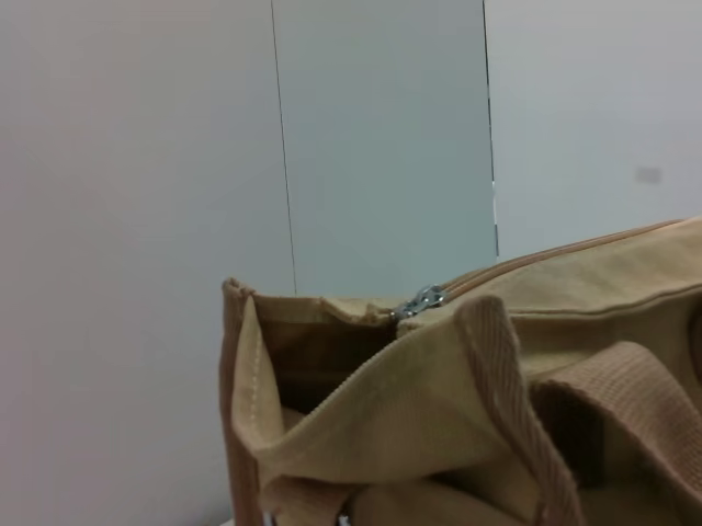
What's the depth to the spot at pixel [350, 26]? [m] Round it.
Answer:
Roughly 0.74 meters.
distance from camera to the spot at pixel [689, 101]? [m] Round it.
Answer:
Roughly 0.90 meters.
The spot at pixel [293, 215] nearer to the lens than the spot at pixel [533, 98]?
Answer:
Yes.
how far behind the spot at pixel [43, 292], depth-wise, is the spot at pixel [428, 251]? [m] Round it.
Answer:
Roughly 0.38 meters.
